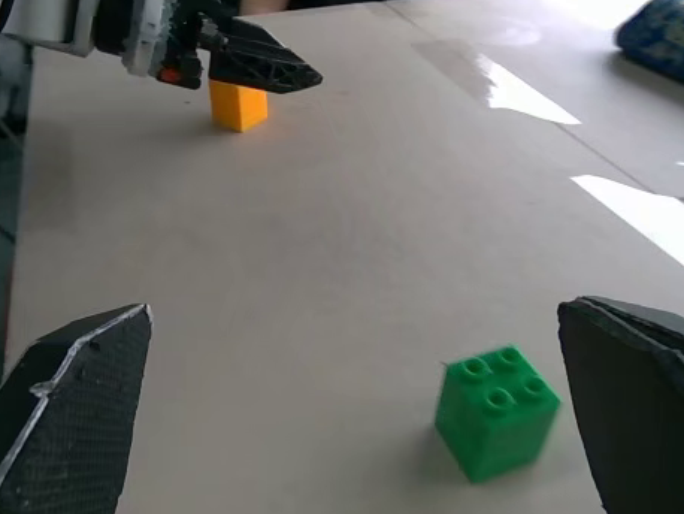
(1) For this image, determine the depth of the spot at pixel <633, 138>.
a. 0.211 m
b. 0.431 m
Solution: b
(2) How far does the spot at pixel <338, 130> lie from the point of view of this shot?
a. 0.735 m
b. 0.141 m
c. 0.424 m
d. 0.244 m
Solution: c
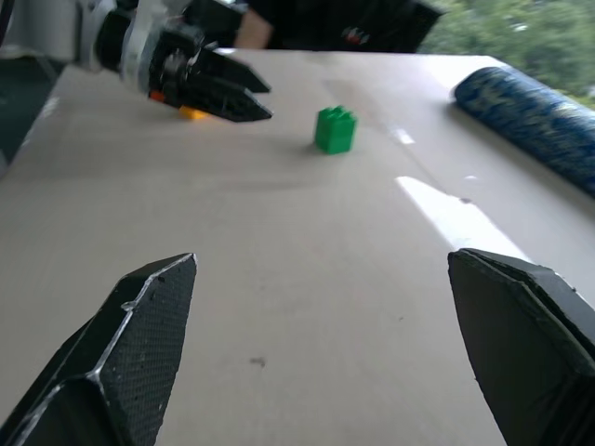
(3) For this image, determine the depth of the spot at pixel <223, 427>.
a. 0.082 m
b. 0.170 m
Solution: b
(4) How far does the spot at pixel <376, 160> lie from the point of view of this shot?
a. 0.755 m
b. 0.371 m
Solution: b
